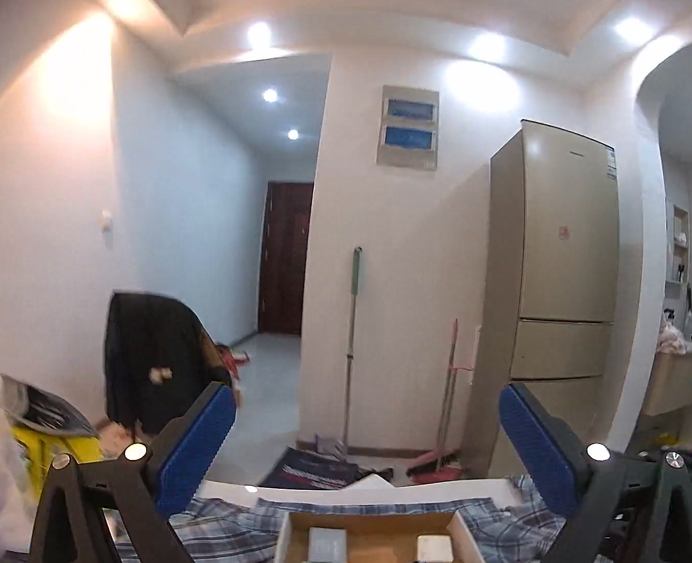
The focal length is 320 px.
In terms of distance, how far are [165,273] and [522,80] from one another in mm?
2926

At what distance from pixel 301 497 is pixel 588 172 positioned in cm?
151.0

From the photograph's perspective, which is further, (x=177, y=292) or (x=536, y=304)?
(x=177, y=292)

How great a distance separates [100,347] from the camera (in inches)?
59.06

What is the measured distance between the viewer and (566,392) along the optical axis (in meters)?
1.066

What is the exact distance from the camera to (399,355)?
1.619 m

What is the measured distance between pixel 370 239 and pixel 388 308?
0.366 m

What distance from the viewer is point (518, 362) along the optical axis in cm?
109.5

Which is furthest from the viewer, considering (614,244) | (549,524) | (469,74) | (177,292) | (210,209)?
(210,209)

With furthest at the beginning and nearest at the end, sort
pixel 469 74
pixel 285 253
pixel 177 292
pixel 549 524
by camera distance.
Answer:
pixel 285 253 → pixel 177 292 → pixel 469 74 → pixel 549 524

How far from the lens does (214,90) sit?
2178 millimetres

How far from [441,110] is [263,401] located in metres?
2.392

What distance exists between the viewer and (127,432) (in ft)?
4.693

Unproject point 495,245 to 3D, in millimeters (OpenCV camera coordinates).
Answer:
(736, -181, 1439)

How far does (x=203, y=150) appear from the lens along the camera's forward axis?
100.55 inches

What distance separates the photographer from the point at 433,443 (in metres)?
1.608

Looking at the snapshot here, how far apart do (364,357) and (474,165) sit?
3.955 feet

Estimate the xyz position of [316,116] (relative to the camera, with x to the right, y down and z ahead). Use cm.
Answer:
(-30.1, -157.9, 273.0)

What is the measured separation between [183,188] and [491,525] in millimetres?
2828

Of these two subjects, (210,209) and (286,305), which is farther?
(286,305)

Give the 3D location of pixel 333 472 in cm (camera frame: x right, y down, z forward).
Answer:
(-8.0, 100.1, 144.9)

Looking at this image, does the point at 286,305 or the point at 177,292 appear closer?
the point at 177,292

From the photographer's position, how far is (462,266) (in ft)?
5.180
